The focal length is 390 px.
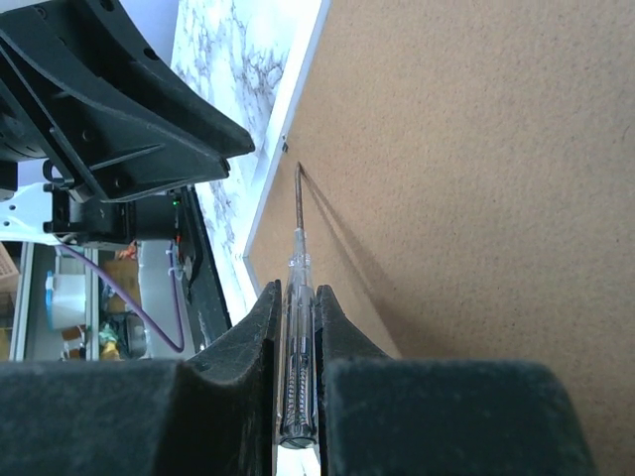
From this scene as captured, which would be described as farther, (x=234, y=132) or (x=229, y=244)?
(x=229, y=244)

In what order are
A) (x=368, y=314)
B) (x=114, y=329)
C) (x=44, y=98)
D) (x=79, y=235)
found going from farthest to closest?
(x=114, y=329) > (x=79, y=235) > (x=44, y=98) > (x=368, y=314)

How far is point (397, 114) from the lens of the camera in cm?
14.0

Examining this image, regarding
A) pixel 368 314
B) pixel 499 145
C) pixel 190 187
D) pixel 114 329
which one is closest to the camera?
pixel 499 145

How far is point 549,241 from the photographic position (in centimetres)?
9.5

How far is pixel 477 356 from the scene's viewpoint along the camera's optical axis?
0.373 feet

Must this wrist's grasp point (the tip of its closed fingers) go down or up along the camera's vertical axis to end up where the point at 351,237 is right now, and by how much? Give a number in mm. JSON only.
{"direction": "up", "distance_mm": 21}

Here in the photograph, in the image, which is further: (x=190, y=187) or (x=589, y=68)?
(x=190, y=187)

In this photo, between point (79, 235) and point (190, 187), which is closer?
point (79, 235)

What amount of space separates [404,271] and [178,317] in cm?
50.3

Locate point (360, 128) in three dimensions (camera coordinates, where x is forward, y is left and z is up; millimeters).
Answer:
(159, -16, 46)

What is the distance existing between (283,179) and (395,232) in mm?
97

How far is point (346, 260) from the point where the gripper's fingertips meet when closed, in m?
0.029

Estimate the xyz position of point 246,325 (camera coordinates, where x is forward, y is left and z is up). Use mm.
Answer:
(100, 19, -22)

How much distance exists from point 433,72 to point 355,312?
0.096 m

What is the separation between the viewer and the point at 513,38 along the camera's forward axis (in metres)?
0.102

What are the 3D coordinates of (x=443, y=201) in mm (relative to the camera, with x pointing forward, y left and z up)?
(124, -39, 12)

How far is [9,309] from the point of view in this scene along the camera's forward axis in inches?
86.47

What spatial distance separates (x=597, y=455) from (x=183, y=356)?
54.6 cm

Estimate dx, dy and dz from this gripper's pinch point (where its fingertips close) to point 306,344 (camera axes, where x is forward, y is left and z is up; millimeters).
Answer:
(-35, -2, -11)

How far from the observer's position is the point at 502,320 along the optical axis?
4.20 inches

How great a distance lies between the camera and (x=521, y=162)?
101mm

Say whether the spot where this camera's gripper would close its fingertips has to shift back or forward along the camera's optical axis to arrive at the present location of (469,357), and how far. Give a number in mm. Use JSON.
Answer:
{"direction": "back", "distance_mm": 33}

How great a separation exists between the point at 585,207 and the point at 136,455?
0.321 ft

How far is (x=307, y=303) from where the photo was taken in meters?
0.132

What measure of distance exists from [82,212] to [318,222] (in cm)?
36.9

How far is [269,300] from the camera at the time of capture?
0.401 ft
